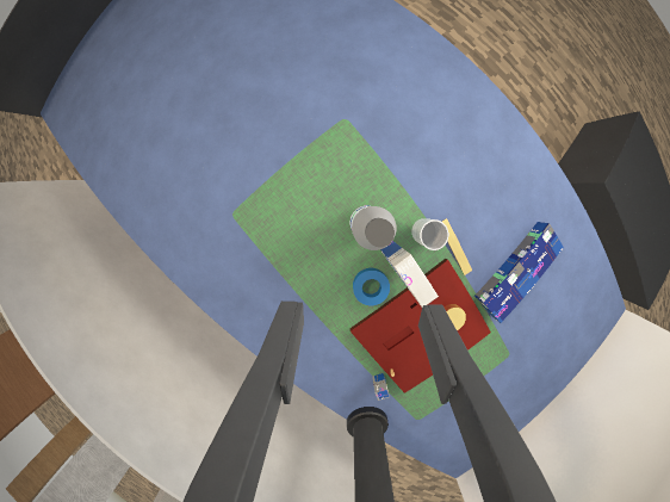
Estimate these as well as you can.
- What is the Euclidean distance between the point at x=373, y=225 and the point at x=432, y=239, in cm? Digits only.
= 21
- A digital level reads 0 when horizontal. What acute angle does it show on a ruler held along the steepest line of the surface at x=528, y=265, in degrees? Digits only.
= 0
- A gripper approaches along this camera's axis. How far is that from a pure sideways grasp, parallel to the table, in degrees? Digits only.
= 80
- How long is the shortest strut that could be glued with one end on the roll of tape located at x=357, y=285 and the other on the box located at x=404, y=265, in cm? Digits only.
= 2
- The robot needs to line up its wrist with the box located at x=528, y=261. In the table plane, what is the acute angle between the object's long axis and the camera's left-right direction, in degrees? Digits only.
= 48
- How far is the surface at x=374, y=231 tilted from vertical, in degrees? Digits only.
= 89
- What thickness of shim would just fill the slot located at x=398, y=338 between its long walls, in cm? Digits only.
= 2
